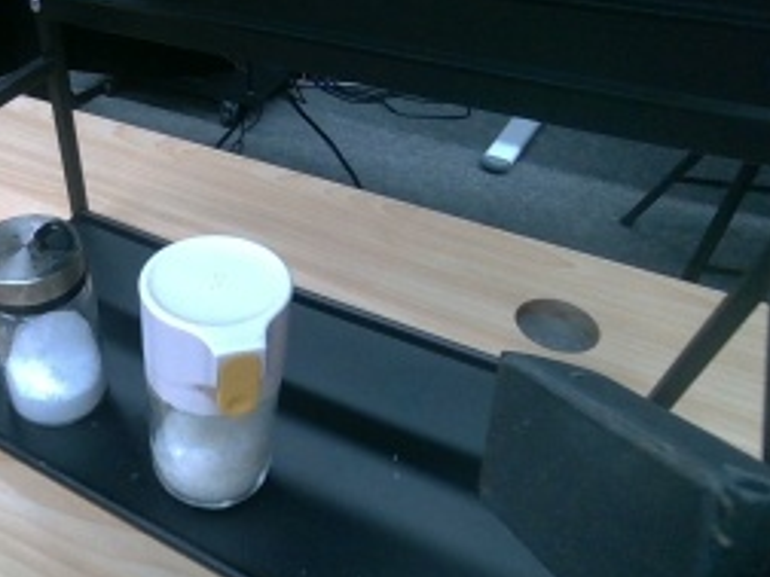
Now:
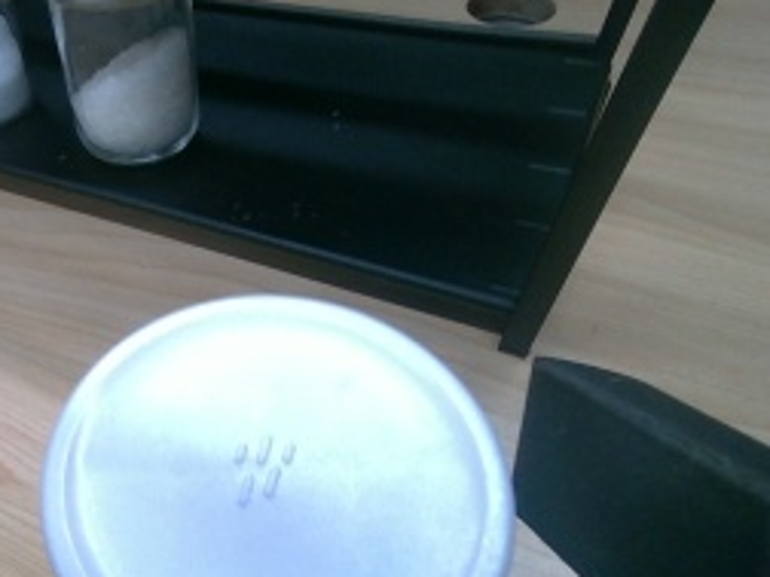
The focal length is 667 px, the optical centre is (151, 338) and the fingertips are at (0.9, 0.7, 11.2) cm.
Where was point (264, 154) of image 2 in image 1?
[328, 504]
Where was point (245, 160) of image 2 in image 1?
[311, 510]
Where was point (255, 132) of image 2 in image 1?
[319, 473]
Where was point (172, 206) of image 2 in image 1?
[237, 566]
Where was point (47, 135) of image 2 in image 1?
[121, 448]
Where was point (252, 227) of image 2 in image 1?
out of view
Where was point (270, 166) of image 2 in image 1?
[334, 521]
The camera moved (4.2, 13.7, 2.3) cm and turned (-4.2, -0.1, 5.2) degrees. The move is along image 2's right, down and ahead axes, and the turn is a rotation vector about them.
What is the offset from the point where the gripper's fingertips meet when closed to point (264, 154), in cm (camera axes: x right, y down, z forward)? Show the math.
Match in image 1: (328, 504)
Lens distortion: small
Corrected for the turn = (328, 504) rotated by (4.2, 0.1, -5.2) degrees = (339, 437)
Shift in y = 437 - 154 = 283 px
Pixels from centre = 437 - 338 = 99 px
Depth = (focal length × move down - pixels from centre × move ahead) / shift = (667 × 13.7 - 99 × 2.3) / 283 = (9137.9 - 227.7) / 283 = 8910.2 / 283 = 31.5 cm
Right of the camera = (x - centre x) × depth / focal length = (264 - 151) × 31.5 / 667 = 5.3 cm
Down from the camera = (y - centre y) × depth / focal length = (154 - 338) × 31.5 / 667 = -8.7 cm
From the fingertips = (right, down, depth) - fingertips = (5.3, -8.7, 31.5) - (0.9, 0.7, 11.2) = (4.4, -9.4, 20.3) cm
Would closing now pinch that exact spot? no
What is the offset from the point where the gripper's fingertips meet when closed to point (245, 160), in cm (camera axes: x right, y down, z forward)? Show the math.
Match in image 1: (311, 510)
Lens distortion: small
Corrected for the turn = (311, 510) rotated by (4.2, 0.1, -5.2) degrees = (322, 444)
Shift in y = 444 - 160 = 284 px
Pixels from centre = 444 - 338 = 106 px
Depth = (focal length × move down - pixels from centre × move ahead) / shift = (667 × 13.7 - 106 × 2.3) / 284 = (9137.9 - 243.8) / 284 = 8894.1 / 284 = 31.3 cm
Right of the camera = (x - centre x) × depth / focal length = (245 - 151) × 31.3 / 667 = 4.4 cm
Down from the camera = (y - centre y) × depth / focal length = (160 - 338) × 31.3 / 667 = -8.4 cm
From the fingertips = (right, down, depth) - fingertips = (4.4, -8.4, 31.3) - (0.9, 0.7, 11.2) = (3.5, -9.1, 20.1) cm
Would closing now pinch that exact spot? no
